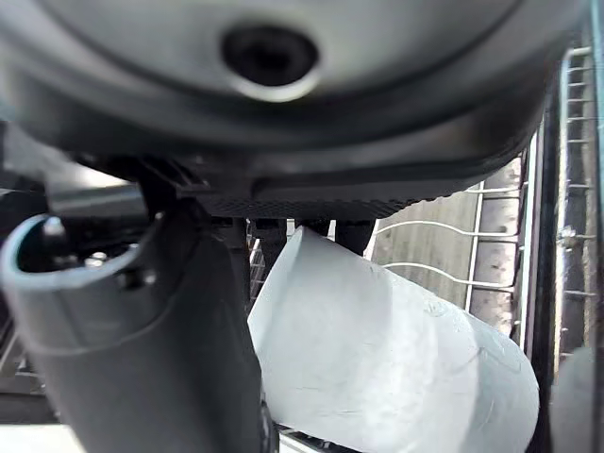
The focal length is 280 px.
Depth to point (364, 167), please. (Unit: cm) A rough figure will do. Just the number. 6
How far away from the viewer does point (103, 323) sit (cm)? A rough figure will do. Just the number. 5
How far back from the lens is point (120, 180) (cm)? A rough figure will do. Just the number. 5
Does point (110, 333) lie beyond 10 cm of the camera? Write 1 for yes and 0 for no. 0
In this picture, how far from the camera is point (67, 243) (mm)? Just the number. 52
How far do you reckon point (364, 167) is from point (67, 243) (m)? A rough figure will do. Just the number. 0.06
